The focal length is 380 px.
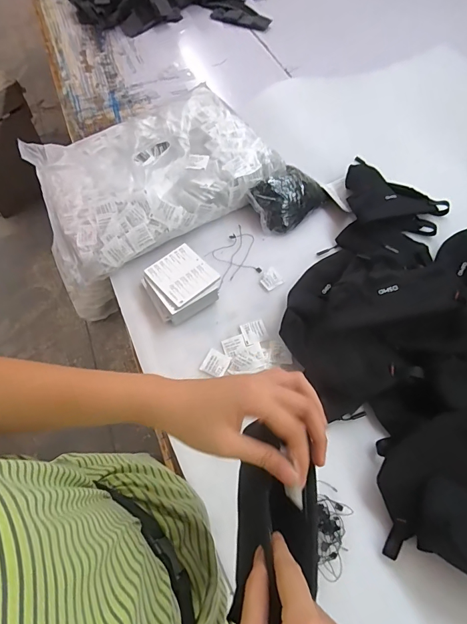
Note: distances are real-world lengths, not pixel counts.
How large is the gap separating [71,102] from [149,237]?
1.982 ft

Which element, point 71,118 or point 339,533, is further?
point 71,118

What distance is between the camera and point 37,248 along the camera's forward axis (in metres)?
1.765

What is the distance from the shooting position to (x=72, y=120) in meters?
0.982

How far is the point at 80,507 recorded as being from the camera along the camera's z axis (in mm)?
273

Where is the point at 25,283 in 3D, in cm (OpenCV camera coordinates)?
(-92.6, -12.8, 171.0)

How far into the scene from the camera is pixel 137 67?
1128mm

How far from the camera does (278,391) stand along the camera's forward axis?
30.2 centimetres

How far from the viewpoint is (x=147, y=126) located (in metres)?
0.808

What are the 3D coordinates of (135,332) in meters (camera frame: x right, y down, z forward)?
(-0.176, 0.037, 0.691)

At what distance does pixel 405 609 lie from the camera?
458mm

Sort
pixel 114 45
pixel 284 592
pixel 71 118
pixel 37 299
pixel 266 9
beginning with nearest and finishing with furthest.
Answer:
pixel 284 592 → pixel 71 118 → pixel 114 45 → pixel 266 9 → pixel 37 299

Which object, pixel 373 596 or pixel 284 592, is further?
pixel 373 596

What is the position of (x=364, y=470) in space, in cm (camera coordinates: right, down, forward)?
(18.6, 22.4, 54.3)

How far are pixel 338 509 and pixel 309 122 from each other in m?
0.949

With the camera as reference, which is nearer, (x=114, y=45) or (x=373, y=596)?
(x=373, y=596)

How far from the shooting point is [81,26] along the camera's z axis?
122.6cm

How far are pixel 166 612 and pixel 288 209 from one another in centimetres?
64.2

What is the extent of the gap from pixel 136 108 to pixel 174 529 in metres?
1.002

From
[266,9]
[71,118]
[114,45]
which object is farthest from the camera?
[266,9]

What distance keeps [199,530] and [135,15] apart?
54.94 inches

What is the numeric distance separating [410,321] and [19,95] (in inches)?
72.80

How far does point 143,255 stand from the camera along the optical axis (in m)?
0.719
